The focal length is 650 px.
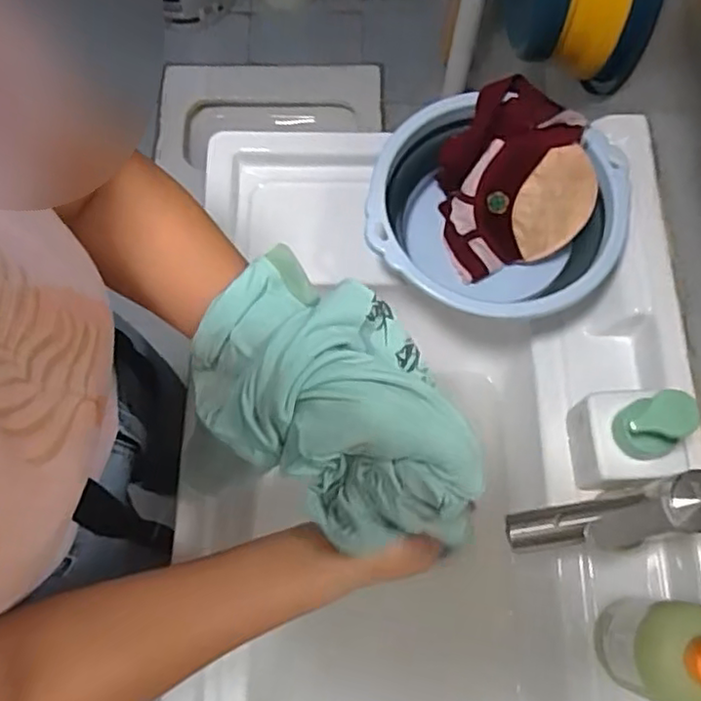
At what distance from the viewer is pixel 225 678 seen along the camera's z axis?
55.6 cm

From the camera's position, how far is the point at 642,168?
0.665m

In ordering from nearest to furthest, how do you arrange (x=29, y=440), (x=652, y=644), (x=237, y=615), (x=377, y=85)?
1. (x=29, y=440)
2. (x=237, y=615)
3. (x=652, y=644)
4. (x=377, y=85)

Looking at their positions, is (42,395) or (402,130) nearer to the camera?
(42,395)

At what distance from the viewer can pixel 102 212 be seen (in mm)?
374

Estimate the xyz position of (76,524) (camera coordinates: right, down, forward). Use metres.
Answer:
(-0.203, 0.129, 0.482)

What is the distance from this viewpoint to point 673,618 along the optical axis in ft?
1.496

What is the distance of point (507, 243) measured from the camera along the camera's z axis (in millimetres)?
643

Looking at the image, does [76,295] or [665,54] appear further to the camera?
[665,54]

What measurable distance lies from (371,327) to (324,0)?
1.682m

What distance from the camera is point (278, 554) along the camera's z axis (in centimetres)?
41.0

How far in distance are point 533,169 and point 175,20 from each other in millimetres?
1423

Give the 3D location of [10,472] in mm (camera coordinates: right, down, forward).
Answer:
(-150, 54, 287)

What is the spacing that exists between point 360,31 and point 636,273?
1.359m

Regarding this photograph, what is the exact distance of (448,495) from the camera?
1.180 feet

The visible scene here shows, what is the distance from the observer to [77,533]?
0.491m

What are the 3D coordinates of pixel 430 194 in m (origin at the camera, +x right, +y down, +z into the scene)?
(0.086, -0.169, 0.707)

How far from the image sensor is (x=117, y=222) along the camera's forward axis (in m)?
0.375

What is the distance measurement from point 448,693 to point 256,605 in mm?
338

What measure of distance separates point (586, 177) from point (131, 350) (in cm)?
43.8

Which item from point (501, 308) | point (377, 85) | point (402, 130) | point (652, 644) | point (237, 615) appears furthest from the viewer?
point (377, 85)

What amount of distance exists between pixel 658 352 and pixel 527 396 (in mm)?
139

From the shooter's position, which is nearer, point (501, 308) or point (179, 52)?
point (501, 308)
